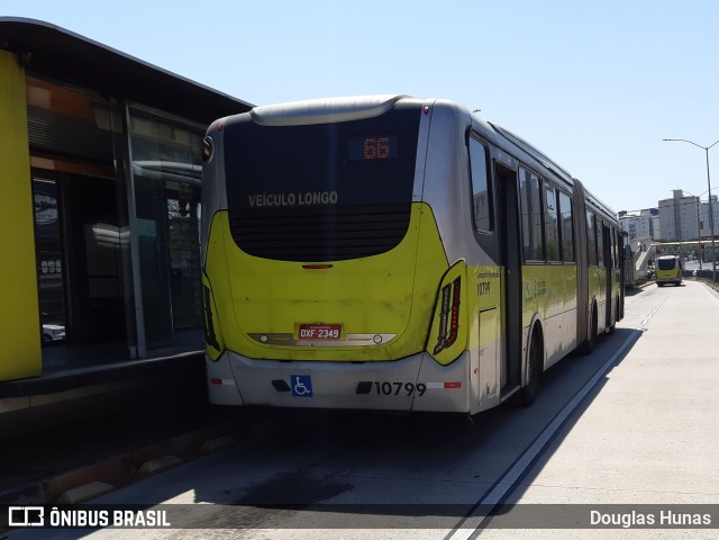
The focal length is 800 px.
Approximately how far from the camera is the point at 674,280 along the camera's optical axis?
72000mm

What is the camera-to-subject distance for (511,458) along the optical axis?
294 inches

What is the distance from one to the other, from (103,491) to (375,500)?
7.62 ft

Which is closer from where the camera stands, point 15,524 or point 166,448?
point 15,524

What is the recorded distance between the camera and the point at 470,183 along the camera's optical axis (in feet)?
24.4

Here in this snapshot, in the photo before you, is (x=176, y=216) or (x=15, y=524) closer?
(x=15, y=524)

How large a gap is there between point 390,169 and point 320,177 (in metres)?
0.68

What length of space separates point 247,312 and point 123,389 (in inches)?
70.8

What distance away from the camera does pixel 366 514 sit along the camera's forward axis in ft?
19.1

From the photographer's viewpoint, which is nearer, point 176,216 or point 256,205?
point 256,205

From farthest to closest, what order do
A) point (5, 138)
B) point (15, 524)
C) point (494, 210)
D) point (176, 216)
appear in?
point (176, 216) > point (494, 210) > point (5, 138) > point (15, 524)

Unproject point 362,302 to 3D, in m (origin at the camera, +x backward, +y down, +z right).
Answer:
(-7.21, 0.29, 0.03)

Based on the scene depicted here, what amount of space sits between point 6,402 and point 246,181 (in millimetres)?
2898

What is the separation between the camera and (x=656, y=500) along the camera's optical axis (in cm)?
601

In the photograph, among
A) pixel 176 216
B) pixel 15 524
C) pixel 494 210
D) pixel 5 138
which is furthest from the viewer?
pixel 176 216

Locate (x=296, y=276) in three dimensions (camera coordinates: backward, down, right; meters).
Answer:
(-7.43, 0.06, -0.59)

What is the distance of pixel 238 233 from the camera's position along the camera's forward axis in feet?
25.3

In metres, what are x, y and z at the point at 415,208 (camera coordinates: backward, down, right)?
(-7.15, -0.55, 0.50)

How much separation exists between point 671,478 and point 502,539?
222cm

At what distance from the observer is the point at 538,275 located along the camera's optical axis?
10.3 m

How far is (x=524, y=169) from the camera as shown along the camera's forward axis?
32.6 feet

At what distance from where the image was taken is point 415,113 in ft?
23.9

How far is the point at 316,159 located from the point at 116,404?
3.99 m
